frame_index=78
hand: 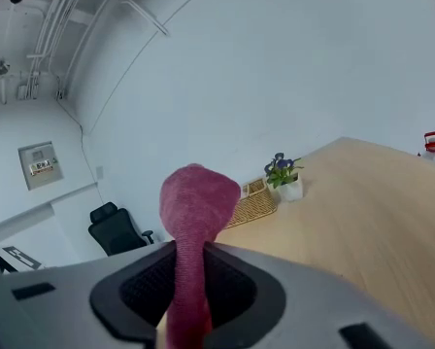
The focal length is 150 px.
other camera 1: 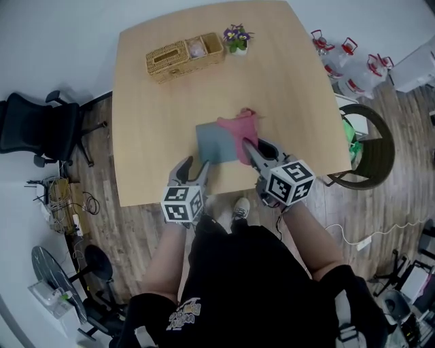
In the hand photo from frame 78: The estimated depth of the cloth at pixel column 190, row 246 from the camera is 93 millimetres.
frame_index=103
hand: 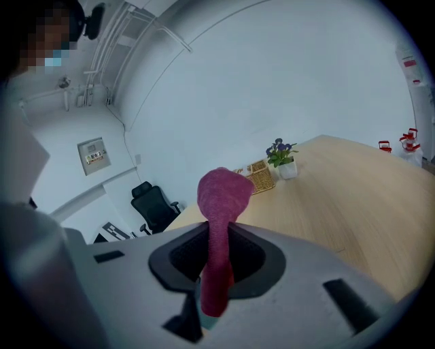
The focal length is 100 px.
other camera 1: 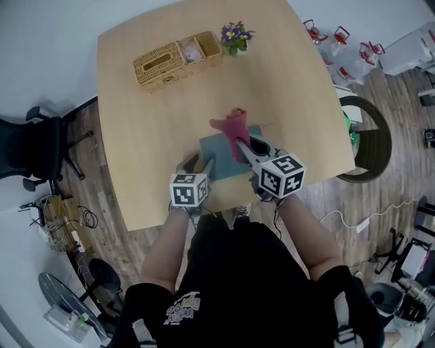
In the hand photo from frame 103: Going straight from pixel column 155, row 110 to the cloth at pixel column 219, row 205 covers 1596 millimetres.
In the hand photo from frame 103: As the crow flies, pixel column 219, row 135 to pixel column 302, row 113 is 730 millimetres.
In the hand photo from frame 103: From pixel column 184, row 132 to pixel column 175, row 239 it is 1183 millimetres.
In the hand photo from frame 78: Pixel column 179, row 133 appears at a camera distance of 1115 millimetres.
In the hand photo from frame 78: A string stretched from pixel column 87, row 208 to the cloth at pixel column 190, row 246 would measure 2188 millimetres.
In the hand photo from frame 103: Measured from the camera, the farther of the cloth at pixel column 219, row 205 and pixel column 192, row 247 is the cloth at pixel column 219, row 205.
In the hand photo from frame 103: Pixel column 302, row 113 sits 582 millimetres from the camera.
